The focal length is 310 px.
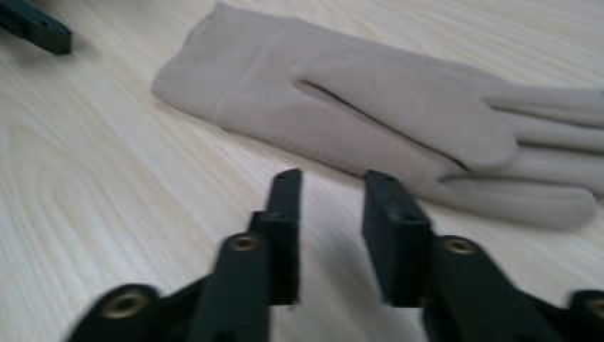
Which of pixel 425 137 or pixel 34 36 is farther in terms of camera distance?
pixel 34 36

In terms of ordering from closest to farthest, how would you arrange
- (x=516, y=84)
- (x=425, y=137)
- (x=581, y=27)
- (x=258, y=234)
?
(x=258, y=234), (x=425, y=137), (x=516, y=84), (x=581, y=27)

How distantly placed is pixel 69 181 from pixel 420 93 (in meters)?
0.17

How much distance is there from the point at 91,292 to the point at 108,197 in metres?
0.04

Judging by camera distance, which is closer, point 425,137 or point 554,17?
point 425,137

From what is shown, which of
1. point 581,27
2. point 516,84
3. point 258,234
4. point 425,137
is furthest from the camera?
point 581,27

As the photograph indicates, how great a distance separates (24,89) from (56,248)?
0.371 ft

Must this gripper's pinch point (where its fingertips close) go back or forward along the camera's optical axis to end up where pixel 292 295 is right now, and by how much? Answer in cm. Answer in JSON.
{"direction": "back", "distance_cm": 3.5}

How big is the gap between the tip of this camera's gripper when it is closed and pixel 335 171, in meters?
0.03

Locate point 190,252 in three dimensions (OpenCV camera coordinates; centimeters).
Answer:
(-4.6, 3.4, 12.8)

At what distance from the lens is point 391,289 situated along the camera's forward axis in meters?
0.07

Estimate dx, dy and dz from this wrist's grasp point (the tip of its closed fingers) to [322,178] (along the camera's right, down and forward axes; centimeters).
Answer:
(0.1, -0.3, 3.0)

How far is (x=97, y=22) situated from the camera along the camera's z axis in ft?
0.69

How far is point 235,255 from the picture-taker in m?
0.07

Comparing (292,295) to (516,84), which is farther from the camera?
(516,84)

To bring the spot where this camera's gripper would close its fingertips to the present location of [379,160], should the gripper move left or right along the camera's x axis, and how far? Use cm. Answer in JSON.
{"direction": "right", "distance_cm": 2.5}

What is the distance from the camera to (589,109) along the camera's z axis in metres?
0.15

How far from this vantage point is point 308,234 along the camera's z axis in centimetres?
12.9

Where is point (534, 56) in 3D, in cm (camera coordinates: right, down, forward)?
(13.2, -6.5, 17.4)

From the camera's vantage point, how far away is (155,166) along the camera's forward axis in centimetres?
15.1

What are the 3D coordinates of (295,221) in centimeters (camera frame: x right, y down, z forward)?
(-0.1, 1.2, 7.4)

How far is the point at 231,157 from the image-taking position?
0.495ft

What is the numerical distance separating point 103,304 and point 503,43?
0.22m

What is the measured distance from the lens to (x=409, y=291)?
0.07m

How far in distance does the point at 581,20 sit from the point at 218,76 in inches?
8.59

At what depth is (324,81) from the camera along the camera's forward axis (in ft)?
0.51

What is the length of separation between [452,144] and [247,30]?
0.461 feet
